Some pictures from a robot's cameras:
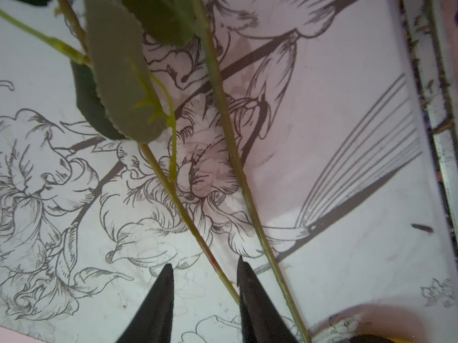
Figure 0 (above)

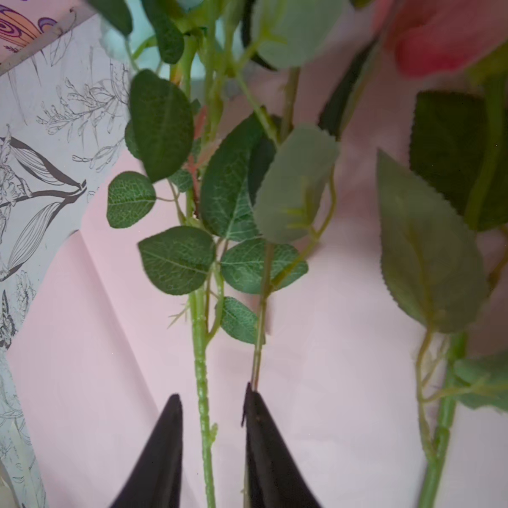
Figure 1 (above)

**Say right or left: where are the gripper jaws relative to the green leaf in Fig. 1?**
Right

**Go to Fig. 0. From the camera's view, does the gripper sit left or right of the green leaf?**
Right

